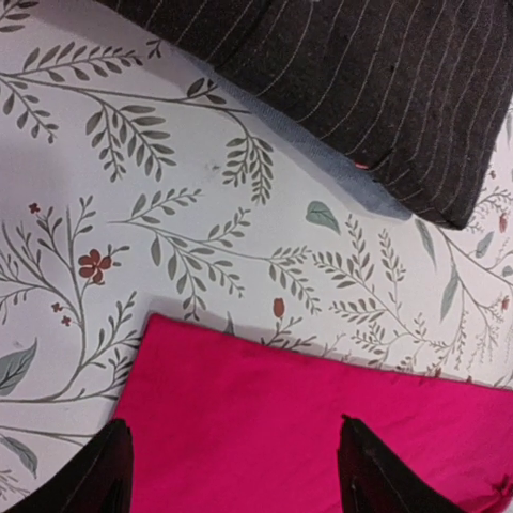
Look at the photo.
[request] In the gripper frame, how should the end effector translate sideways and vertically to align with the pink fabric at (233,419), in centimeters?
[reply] 0.1 centimeters to the left, then 5.9 centimeters down
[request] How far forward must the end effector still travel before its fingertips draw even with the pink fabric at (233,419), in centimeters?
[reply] around 5.3 centimeters
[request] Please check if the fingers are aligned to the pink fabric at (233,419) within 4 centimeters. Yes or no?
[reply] no
